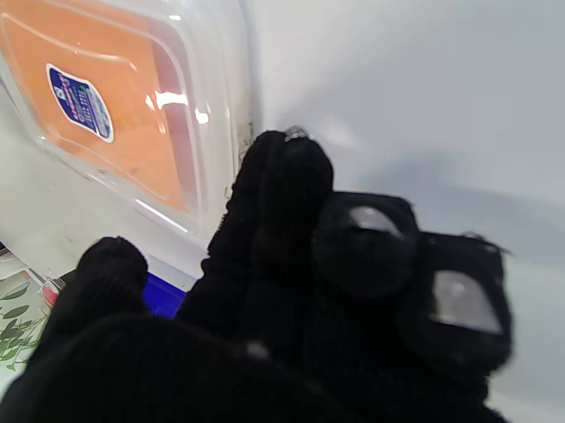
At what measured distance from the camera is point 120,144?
182 mm

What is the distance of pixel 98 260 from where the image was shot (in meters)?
0.082

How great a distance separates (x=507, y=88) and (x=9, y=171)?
46.6 centimetres

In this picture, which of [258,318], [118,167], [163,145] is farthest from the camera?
[118,167]

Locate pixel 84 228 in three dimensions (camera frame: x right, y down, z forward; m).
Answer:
(-0.202, 0.017, 0.316)

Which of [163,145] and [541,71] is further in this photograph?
[163,145]

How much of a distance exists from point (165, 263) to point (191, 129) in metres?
0.144

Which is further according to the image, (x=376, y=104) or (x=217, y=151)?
(x=217, y=151)

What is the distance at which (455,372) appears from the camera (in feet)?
0.194

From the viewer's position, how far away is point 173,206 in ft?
0.628

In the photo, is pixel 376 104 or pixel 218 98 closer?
pixel 376 104

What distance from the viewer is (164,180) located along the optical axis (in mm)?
178

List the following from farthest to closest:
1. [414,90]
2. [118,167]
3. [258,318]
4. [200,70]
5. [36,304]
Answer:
[36,304] > [118,167] > [200,70] > [414,90] > [258,318]

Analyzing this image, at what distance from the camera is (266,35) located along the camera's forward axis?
0.108 metres

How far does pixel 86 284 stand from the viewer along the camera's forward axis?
7.2 cm

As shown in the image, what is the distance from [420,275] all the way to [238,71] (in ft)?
0.314

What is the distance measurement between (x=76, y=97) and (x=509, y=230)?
21.9cm

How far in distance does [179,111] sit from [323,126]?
0.067m

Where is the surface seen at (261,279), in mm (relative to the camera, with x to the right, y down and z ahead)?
(-5, 17, 79)

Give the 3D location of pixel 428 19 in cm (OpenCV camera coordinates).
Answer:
(3.7, -4.9, 8.3)

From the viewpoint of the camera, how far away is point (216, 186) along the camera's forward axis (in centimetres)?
15.6

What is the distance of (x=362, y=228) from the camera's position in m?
0.065
